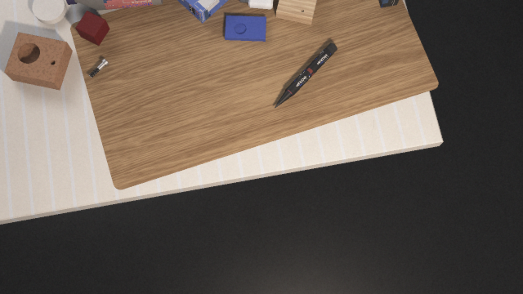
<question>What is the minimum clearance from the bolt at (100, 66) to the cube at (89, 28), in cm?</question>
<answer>3</answer>
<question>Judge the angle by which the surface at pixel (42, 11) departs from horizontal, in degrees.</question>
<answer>0</answer>
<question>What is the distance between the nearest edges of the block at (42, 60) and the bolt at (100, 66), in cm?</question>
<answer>4</answer>
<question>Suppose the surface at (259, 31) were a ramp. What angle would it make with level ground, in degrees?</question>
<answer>0</answer>
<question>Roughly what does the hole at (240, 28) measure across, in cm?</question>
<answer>2</answer>
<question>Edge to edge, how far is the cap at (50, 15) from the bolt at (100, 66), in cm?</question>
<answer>11</answer>
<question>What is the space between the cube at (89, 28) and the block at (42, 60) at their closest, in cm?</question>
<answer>3</answer>
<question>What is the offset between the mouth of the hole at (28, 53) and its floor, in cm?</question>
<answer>2</answer>
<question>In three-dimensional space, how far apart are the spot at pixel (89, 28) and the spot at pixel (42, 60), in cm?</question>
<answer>9</answer>
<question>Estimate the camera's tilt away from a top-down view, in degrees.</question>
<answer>16</answer>
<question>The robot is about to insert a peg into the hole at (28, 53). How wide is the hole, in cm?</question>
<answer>4</answer>
